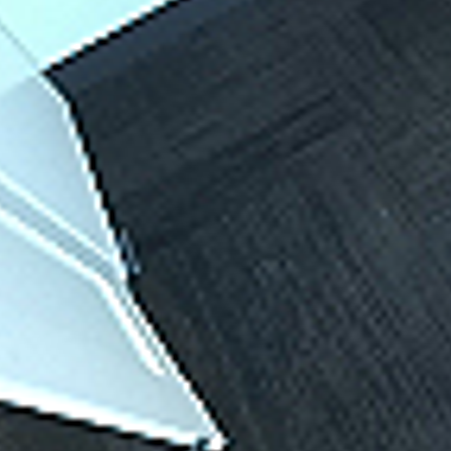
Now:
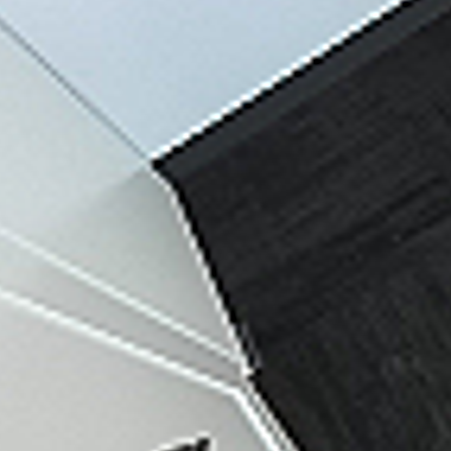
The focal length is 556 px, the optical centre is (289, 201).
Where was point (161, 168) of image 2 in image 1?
[53, 78]
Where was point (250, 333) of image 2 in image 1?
[130, 241]
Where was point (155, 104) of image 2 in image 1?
[44, 6]
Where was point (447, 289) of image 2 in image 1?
[326, 197]
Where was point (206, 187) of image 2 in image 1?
[99, 100]
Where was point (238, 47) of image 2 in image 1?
out of view
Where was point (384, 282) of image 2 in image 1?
[266, 191]
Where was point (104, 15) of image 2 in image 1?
out of view
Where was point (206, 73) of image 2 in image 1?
out of view
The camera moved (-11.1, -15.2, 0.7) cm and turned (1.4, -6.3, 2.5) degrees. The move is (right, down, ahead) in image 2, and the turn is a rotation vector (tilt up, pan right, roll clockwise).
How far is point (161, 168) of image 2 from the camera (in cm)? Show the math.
In image 1: (53, 78)
Lens distortion: small
Corrected for the turn = (53, 78) rotated by (-1.4, 6.3, -2.5) degrees = (119, 105)
Parallax in y = 105 - 168 = -63 px
Pixels from centre = 105 - 201 = -96 px
Depth = (focal length * move down - pixels from centre * move ahead) / parallax = (556 * (-15.2) - (-96) * 0.7) / (-63) = (-8451.2 - (-67.2)) / (-63) = -8384 / (-63) = 133.1 cm
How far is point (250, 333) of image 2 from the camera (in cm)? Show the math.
In image 1: (130, 241)
Lens distortion: small
Corrected for the turn = (130, 241) rotated by (-1.4, 6.3, -2.5) degrees = (196, 259)
Parallax in y = 259 - 333 = -74 px
Pixels from centre = 259 - 201 = 58 px
Depth = (focal length * move down - pixels from centre * move ahead) / parallax = (556 * (-15.2) - 58 * 0.7) / (-74) = (-8451.2 - 40.6) / (-74) = -8491.8 / (-74) = 114.8 cm
